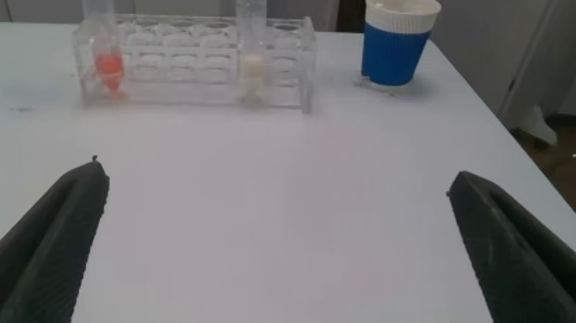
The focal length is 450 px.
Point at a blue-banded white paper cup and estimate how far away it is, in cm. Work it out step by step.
Pixel: (403, 11)
Edge pixels: (363, 37), (426, 42)
Apparent size = sqrt((426 - 363)^2 + (42 - 37)^2) = 63 px
True size: about 6.5 cm
Distance = focal length * true size / apparent size = 450 * 6.5 / 63 = 46.4 cm
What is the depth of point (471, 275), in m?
0.300
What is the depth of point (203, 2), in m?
1.123
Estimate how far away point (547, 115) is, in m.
1.778
